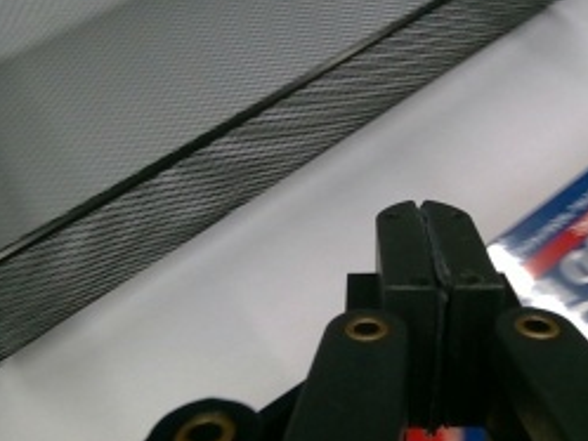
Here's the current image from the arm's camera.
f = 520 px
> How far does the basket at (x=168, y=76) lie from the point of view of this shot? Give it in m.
0.262 m
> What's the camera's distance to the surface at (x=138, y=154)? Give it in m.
0.243 m
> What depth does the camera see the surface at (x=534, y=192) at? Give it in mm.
202 mm
